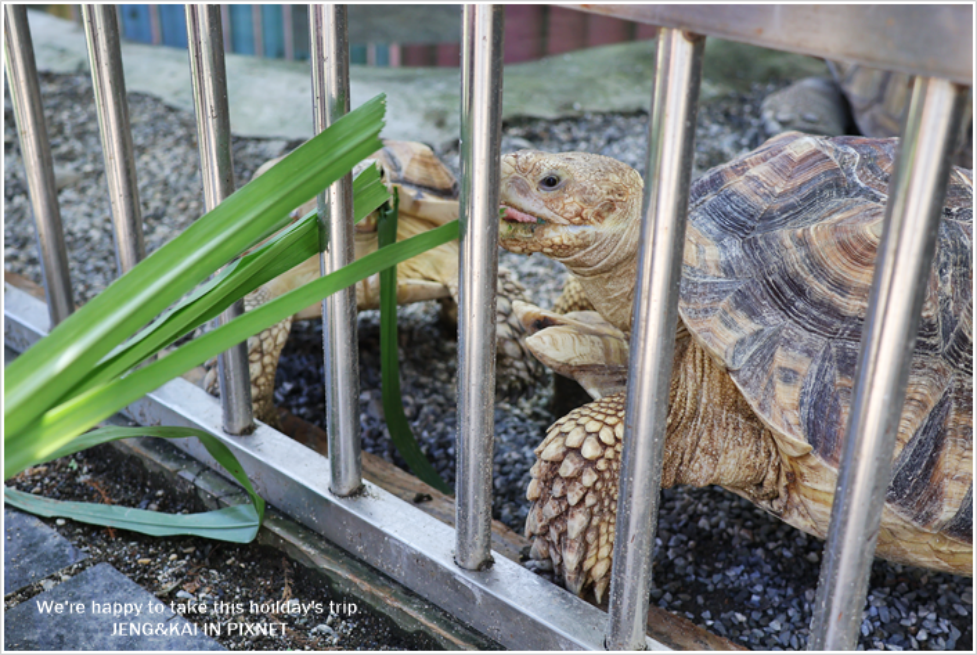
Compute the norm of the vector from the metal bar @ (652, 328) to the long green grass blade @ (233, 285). 277 millimetres.
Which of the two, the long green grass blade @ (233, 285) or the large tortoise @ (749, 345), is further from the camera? The large tortoise.
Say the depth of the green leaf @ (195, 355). 767 millimetres.
